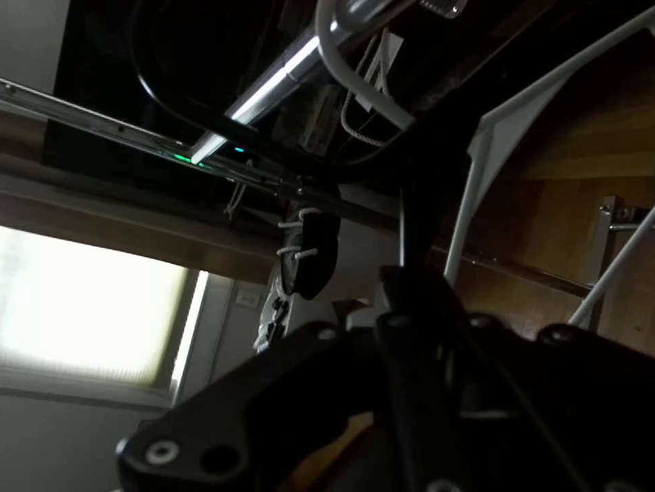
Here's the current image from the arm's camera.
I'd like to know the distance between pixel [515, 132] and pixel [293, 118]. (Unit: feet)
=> Just about 6.0 ft.
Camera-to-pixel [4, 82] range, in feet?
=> It's 1.8 ft away.
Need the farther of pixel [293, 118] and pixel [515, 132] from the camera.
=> Pixel [293, 118], it's more distant.
